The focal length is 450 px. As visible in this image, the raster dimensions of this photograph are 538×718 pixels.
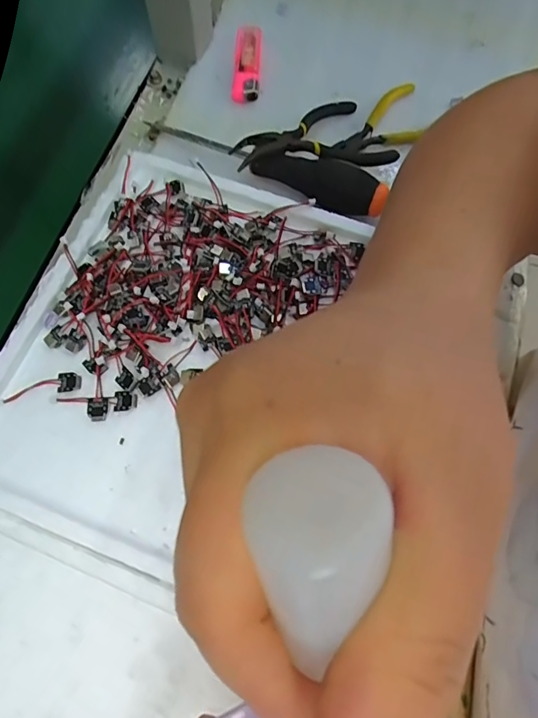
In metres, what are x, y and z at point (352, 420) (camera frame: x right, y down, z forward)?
(0.015, 0.011, 0.083)

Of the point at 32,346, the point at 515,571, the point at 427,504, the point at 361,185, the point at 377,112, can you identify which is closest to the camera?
the point at 427,504

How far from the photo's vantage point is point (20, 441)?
0.271 m

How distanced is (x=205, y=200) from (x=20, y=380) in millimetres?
175

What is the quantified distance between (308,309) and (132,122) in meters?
0.224

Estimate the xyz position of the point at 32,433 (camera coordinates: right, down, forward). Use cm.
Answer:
(-14.1, 4.5, 27.3)

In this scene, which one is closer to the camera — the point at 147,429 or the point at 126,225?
the point at 147,429

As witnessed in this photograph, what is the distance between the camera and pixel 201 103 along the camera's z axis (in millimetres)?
384

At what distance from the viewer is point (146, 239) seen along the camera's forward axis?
12.28 inches

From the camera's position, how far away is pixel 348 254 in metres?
0.312

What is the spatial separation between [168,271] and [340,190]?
5.47 inches

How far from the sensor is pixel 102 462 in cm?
26.9

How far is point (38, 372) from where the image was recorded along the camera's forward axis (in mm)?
286

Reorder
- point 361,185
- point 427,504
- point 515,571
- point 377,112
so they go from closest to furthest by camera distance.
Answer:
point 427,504, point 515,571, point 361,185, point 377,112

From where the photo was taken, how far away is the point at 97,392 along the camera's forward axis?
281 mm

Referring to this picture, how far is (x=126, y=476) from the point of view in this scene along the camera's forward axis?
0.267 meters

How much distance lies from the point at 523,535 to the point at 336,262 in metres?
0.193

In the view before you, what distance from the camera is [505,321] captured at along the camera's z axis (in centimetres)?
31.7

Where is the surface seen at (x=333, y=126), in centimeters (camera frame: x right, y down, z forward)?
(5.3, -19.0, 37.1)

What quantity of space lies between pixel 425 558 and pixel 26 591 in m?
0.250

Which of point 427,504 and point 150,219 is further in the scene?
point 150,219

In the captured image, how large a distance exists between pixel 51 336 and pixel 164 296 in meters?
0.077

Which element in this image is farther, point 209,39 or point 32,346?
point 209,39
